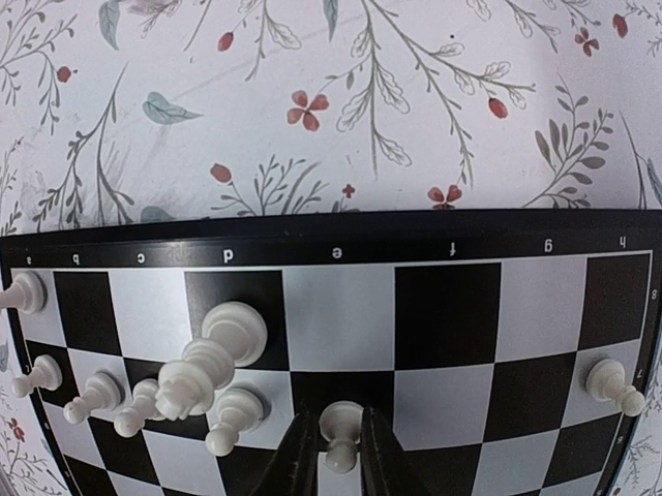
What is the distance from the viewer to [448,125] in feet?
0.35

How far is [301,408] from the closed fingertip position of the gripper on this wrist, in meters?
0.01

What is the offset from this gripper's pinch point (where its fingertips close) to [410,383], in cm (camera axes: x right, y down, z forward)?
(2.2, -1.0, 0.6)

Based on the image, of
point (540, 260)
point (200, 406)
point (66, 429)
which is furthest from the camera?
point (66, 429)

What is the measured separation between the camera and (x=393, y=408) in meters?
0.10

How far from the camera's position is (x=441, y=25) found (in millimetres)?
103

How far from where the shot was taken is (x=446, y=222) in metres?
0.09

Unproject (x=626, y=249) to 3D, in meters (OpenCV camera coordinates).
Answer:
(0.098, 0.001, 0.090)

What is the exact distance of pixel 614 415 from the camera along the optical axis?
9.6 cm

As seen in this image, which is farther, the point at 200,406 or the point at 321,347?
the point at 321,347

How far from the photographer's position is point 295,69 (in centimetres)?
10.9

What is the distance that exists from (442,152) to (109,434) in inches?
6.69

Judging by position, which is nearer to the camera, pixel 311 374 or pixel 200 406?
pixel 200 406

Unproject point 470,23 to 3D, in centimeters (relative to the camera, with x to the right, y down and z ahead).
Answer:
(4.9, -7.9, 10.2)

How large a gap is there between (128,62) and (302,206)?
9.5 cm

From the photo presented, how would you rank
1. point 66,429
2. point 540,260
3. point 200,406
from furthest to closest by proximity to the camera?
point 66,429 → point 540,260 → point 200,406

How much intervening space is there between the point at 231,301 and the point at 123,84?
9.8 centimetres

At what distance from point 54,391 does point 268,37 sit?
0.17m

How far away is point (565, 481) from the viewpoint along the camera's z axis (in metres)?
0.10

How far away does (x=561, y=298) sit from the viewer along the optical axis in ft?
0.31

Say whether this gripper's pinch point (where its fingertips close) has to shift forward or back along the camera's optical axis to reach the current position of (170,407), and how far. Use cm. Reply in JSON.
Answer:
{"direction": "back", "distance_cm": 3.7}

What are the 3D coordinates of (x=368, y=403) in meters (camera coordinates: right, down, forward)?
(0.011, 0.049, 0.101)

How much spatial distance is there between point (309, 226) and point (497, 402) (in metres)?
0.08

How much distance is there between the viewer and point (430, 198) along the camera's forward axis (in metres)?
0.11

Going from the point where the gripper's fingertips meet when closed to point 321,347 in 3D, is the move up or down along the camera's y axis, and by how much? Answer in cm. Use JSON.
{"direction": "up", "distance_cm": 2.2}

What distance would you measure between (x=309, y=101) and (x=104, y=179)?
86 mm

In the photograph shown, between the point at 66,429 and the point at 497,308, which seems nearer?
the point at 497,308
